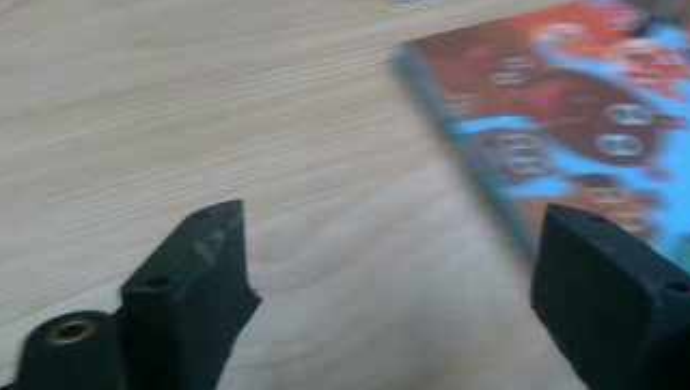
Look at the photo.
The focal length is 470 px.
Input: Please identify which of the book at (637, 123) and the spot at (160, 322) is nearest the camera.
a) the spot at (160, 322) b) the book at (637, 123)
Output: a)
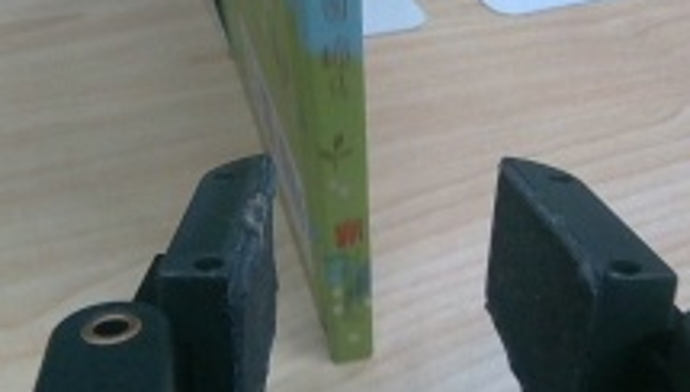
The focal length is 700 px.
Input: Please identify which of the spot at (335, 271) and the book at (309, 49) is nearest the camera.
a) the spot at (335, 271) b) the book at (309, 49)
Output: b)
